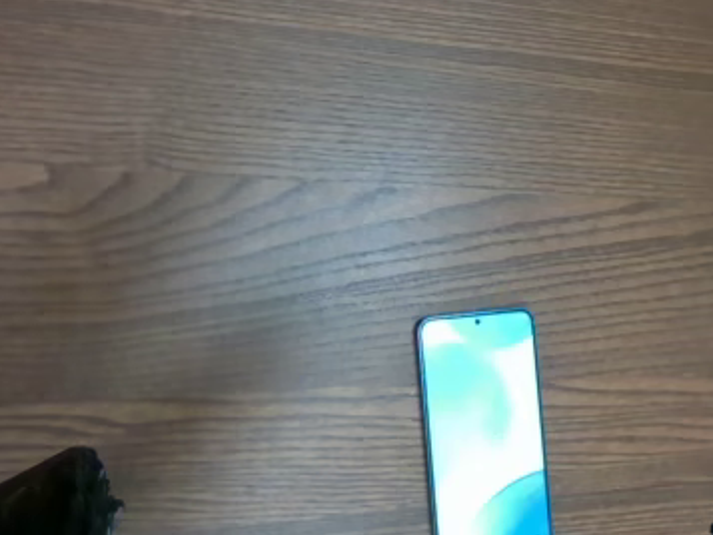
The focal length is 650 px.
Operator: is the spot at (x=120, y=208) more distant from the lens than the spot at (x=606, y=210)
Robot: No
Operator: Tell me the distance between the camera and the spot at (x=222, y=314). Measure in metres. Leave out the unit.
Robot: 0.370
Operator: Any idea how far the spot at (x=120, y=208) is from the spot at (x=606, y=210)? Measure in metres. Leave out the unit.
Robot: 0.300
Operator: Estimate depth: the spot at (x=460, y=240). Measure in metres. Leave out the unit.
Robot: 0.400
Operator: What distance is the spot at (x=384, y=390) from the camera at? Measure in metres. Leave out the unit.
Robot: 0.387
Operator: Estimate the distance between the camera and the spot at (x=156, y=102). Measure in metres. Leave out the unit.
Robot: 0.368
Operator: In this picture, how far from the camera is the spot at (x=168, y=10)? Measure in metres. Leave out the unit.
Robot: 0.371
